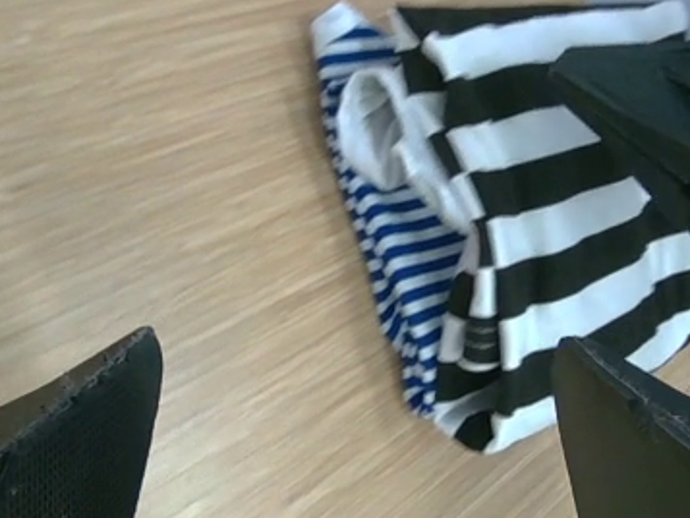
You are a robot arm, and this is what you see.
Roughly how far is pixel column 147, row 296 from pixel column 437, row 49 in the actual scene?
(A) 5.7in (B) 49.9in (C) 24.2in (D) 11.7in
A
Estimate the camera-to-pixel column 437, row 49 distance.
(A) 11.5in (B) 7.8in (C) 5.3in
A
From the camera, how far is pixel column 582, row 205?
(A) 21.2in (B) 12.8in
B
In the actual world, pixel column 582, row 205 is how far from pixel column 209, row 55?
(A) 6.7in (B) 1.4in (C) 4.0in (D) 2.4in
A
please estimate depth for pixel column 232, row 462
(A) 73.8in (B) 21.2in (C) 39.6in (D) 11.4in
D
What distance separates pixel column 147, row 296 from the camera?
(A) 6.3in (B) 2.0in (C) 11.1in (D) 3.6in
C
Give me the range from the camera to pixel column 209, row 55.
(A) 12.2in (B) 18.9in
A
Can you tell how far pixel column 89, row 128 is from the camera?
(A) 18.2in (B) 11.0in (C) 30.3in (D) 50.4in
B
